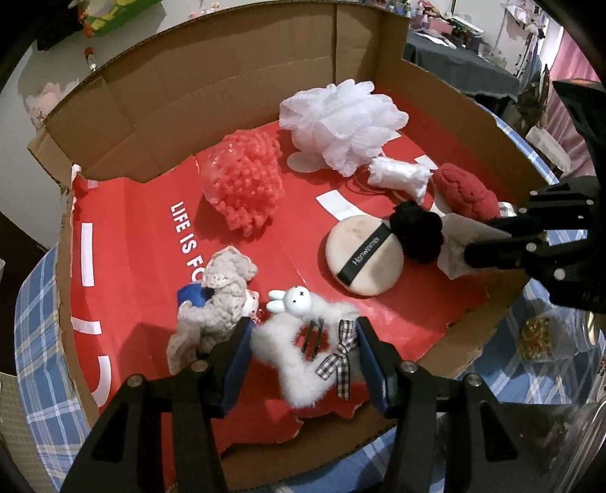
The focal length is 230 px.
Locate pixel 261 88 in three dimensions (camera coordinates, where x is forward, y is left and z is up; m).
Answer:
(0.177, 0.041, 0.170)

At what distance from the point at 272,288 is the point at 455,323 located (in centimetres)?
12.5

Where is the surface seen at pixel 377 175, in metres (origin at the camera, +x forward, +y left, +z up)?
(0.164, -0.057, 0.068)

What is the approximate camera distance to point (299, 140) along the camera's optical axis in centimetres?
16.5

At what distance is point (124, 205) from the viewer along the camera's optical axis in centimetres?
15.9

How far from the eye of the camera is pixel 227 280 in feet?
0.362

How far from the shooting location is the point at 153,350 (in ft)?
0.393

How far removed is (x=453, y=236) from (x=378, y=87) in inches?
8.83

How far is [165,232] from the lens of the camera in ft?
0.554

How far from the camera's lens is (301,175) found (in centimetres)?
18.5

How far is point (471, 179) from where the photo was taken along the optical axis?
0.492 feet

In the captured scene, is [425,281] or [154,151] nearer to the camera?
[425,281]

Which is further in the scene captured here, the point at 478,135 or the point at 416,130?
the point at 416,130

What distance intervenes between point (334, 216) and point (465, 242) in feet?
0.318

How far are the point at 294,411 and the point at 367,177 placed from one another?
0.600ft

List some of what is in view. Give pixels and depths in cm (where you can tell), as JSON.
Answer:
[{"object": "red mesh pouf", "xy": [242, 182]}, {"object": "red-lined cardboard box", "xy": [125, 235], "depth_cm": 14.7}, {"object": "powder puff", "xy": [363, 262], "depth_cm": 14.0}, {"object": "white fluffy bunny scrunchie", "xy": [299, 353], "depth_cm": 10.3}, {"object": "white bath pouf", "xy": [341, 121], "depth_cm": 14.0}]

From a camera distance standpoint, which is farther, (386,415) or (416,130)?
(416,130)

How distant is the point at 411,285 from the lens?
0.147 meters
